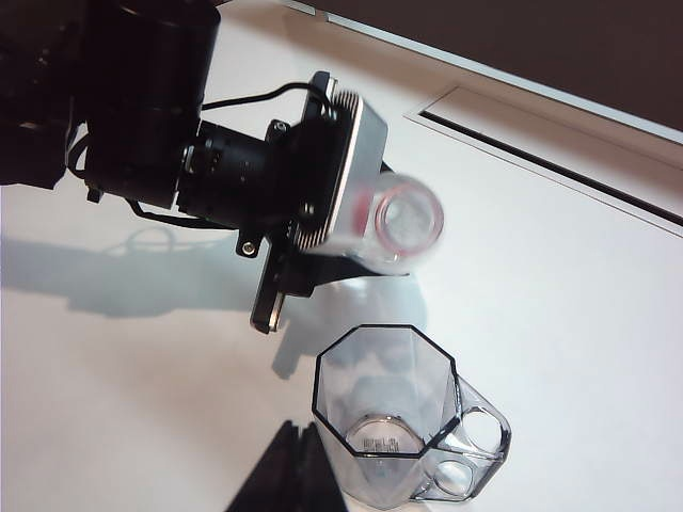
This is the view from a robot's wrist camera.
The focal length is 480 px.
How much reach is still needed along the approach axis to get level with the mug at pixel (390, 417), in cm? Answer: Approx. 17 centimeters.
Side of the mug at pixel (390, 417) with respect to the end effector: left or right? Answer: Easy: right.
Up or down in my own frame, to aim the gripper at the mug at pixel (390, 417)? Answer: Move the gripper down.
